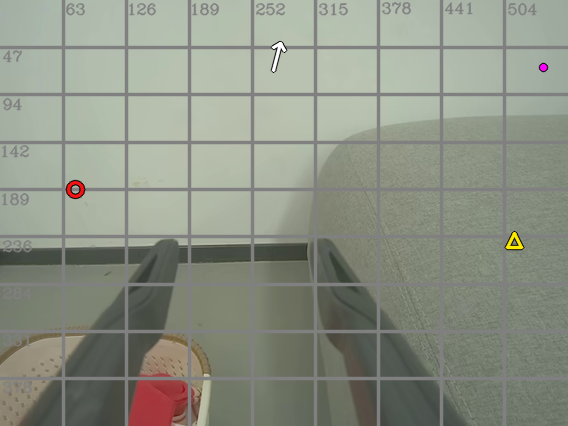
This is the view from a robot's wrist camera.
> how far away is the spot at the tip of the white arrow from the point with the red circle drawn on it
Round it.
18 in
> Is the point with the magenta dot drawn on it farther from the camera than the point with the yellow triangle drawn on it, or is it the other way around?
The point with the magenta dot drawn on it
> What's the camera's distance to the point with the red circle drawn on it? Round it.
24 in
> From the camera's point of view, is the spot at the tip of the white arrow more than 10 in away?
Yes
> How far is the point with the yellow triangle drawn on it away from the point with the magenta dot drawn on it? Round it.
15 in
